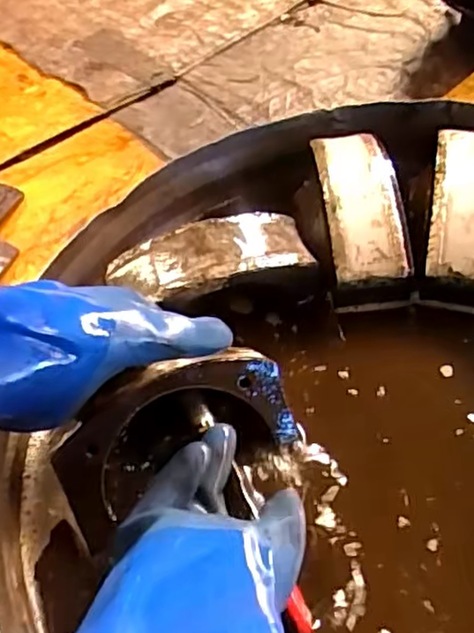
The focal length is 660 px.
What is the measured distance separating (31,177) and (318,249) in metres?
1.002

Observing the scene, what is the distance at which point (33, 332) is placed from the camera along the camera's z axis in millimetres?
347

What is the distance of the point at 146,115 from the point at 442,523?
4.235 feet

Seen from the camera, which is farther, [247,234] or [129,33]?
[129,33]

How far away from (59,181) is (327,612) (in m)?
1.138

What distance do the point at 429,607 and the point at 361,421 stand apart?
131 mm

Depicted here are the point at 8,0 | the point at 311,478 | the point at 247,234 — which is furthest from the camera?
the point at 8,0

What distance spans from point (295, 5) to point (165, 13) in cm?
40.5

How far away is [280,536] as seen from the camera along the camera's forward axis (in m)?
0.361

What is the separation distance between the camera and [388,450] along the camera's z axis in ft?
1.521

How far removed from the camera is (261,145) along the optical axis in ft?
2.035

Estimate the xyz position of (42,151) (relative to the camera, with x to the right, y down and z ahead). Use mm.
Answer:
(-426, -363, 1441)

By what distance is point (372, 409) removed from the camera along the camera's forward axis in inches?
19.10

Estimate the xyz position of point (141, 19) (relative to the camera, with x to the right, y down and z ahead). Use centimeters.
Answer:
(-29.4, -91.7, 201.7)

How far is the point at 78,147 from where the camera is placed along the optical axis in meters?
1.445

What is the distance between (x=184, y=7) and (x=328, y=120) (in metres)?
1.689

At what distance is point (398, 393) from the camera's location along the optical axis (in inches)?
19.30

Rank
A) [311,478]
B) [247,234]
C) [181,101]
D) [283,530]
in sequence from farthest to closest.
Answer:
[181,101]
[247,234]
[311,478]
[283,530]

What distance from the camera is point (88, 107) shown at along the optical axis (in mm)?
1564

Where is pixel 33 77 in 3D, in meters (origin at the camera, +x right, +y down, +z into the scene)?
(-0.537, -0.631, 1.727)

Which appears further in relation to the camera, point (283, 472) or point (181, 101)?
point (181, 101)

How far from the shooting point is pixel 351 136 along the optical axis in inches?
23.76
